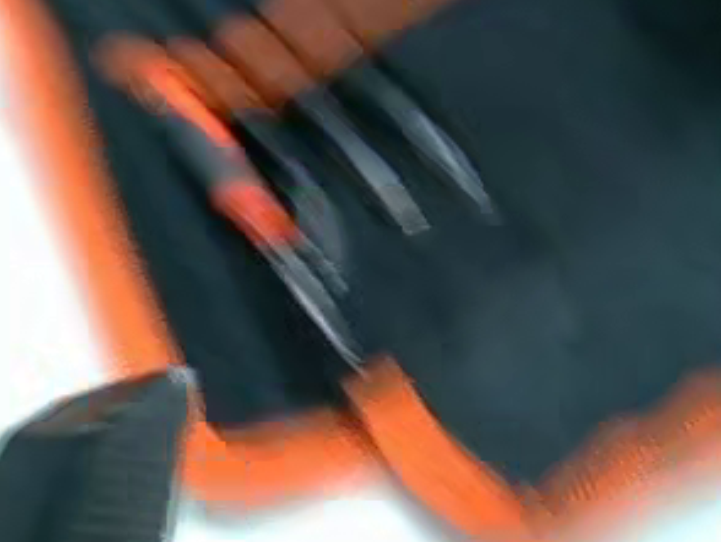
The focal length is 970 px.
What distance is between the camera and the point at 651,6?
209 mm

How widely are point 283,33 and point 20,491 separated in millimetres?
170

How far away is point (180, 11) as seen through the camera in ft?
0.774

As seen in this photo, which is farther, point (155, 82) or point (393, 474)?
point (155, 82)

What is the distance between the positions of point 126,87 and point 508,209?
0.087m

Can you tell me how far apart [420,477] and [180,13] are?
0.441ft

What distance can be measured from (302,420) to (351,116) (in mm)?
73

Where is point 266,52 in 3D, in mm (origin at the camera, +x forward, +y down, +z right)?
(222, -49, -21)

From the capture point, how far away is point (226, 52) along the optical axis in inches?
8.83

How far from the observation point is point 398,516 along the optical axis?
16.5 cm

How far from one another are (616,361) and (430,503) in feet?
0.132

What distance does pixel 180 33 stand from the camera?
0.750 feet

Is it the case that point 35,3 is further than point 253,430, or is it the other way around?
point 35,3

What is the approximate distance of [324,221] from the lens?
7.54 inches

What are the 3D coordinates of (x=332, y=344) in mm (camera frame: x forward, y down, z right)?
(173, 13, -5)

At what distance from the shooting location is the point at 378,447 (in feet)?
0.533

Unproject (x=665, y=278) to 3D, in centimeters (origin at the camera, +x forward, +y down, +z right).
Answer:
(17.0, 0.1, 5.4)

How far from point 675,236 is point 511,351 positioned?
0.038 metres

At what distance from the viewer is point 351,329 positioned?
0.175 meters

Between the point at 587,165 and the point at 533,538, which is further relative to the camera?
the point at 587,165

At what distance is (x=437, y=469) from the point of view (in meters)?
0.156
